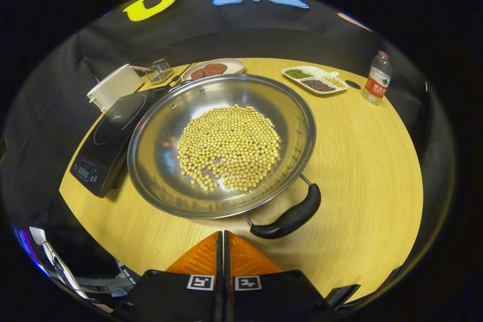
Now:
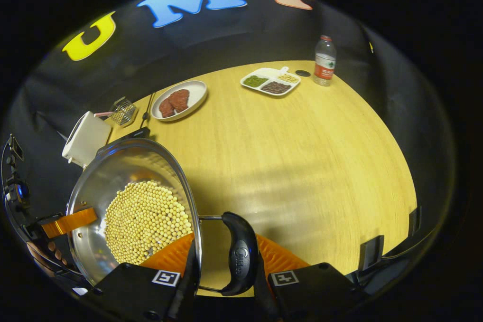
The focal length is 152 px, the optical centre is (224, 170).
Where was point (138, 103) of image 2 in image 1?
[176, 68]
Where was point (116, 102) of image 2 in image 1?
[156, 62]
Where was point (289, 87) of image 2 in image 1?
[333, 89]
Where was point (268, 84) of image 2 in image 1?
[311, 80]
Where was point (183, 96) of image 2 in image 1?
[219, 69]
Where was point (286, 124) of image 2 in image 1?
hidden
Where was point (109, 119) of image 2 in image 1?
[145, 76]
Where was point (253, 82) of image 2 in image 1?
[295, 75]
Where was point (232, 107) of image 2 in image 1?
hidden
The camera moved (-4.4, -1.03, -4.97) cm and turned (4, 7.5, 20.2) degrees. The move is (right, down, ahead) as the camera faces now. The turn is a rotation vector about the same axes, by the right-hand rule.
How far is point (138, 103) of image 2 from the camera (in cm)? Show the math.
Same point in image 1: (176, 68)
Lens distortion: too large to triangulate
Depth: about 55.6 cm
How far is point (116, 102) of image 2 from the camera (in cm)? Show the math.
Same point in image 1: (156, 62)
Lens distortion: too large to triangulate
Depth: about 44.4 cm
